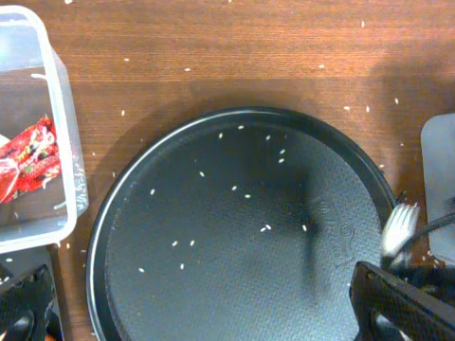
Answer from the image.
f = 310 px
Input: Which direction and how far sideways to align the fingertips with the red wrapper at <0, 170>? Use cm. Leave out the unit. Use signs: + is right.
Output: -20.7
